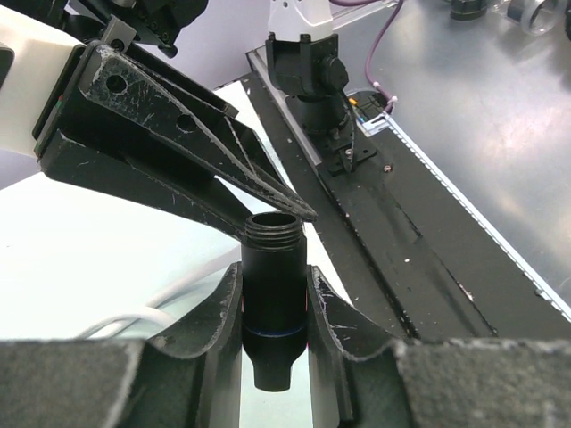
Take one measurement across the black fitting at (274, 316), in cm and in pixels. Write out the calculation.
True size ≈ 7.0 cm
Edge pixels: (274, 212), (274, 390)
Apparent size = 390 − 212 = 178 px
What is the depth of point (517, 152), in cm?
41.5
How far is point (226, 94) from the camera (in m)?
0.665
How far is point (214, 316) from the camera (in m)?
0.092
